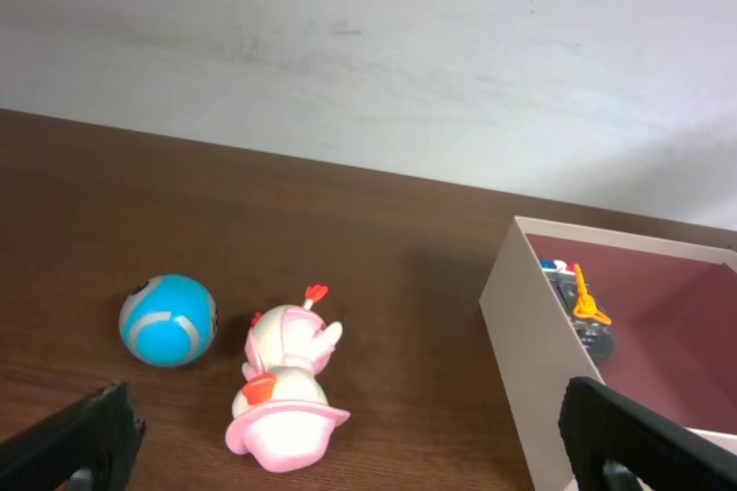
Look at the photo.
> With the pink-and-white toy at (285, 422) as the goal, is the required motion of the blue ball toy at (169, 311) to the left or to the right in the image?
(A) right
(B) left
(A)
> Choose up or down. In the frame, which way is the pink-and-white toy at (285, 422) from the blue ball toy at (169, 311)?
(A) down
(B) up
(A)
